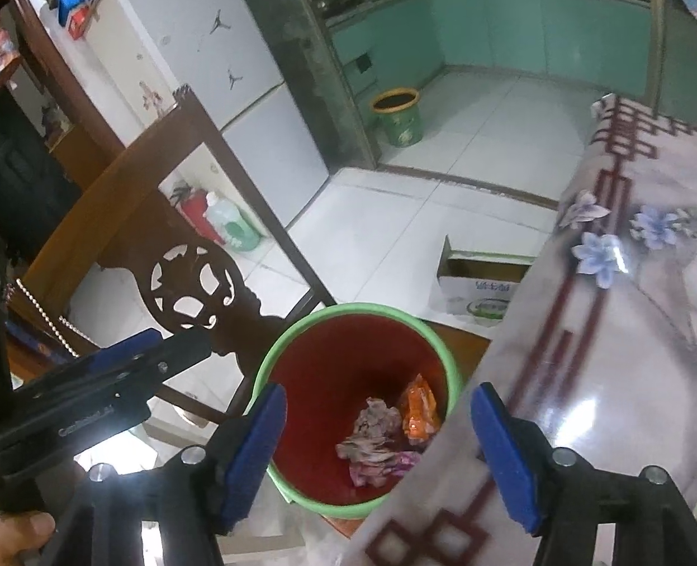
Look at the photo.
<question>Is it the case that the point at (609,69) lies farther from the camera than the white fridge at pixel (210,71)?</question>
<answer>Yes</answer>
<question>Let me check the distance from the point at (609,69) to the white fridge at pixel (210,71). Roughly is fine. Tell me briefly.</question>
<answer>Around 91 inches, point to point.</answer>
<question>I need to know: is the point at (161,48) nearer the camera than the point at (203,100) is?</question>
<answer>Yes</answer>
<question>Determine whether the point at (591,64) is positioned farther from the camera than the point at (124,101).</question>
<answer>Yes</answer>
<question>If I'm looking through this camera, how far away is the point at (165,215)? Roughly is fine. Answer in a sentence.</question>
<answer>I'd say 19 inches.</answer>
